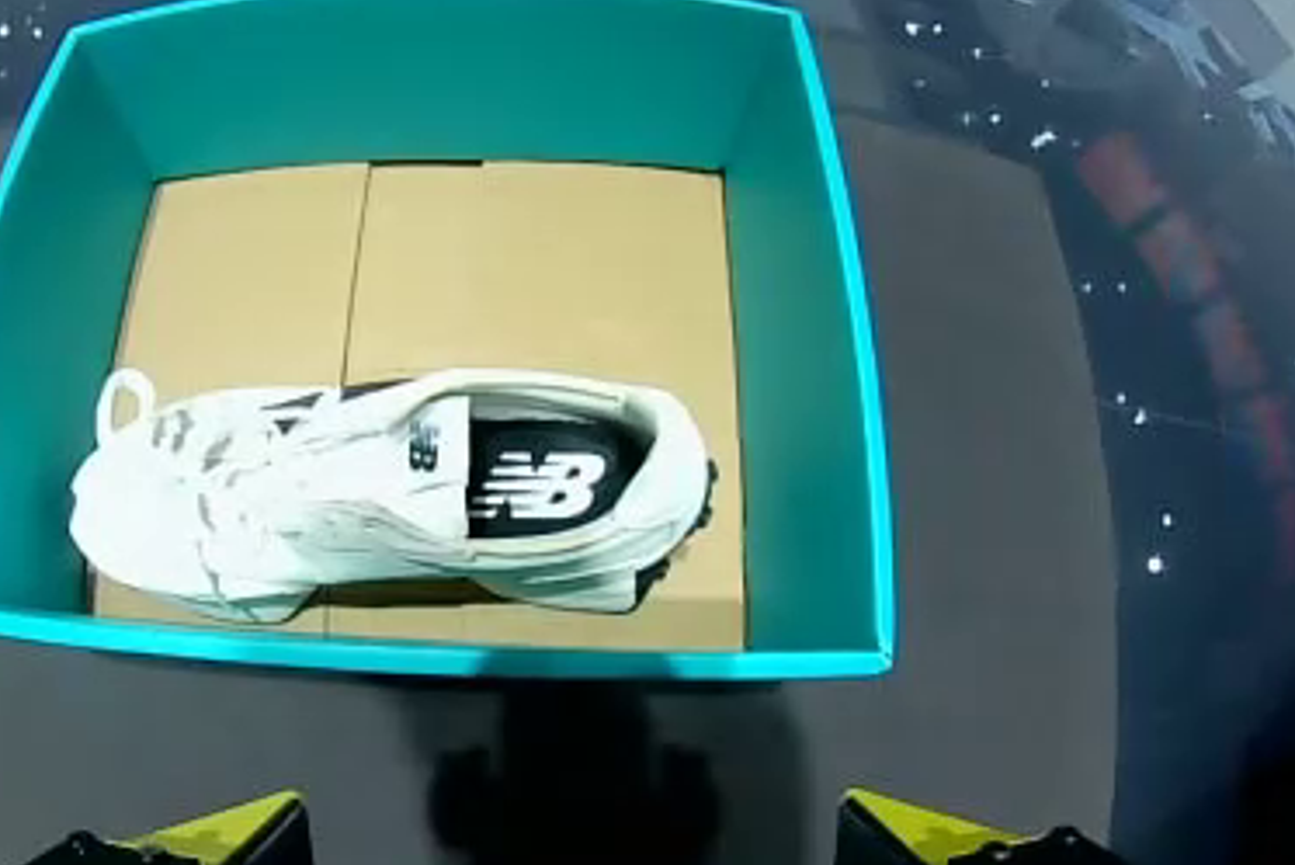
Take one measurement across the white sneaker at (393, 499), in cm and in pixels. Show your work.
Actual size ≈ 7.3 cm
Opposite edges: (392, 384), (394, 582)
Apparent size = √((394 − 392)² + (582 − 384)²) = 198 px
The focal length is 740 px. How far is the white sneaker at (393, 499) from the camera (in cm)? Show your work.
Depth = focal length × actual size / apparent size = 740 × 7.3 / 198 = 27.3 cm
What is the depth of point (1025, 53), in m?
0.483
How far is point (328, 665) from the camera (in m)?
0.214
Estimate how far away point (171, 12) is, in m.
0.248
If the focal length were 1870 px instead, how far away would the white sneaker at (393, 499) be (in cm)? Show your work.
Depth = focal length × actual size / apparent size = 1870 × 7.3 / 198 = 68.9 cm
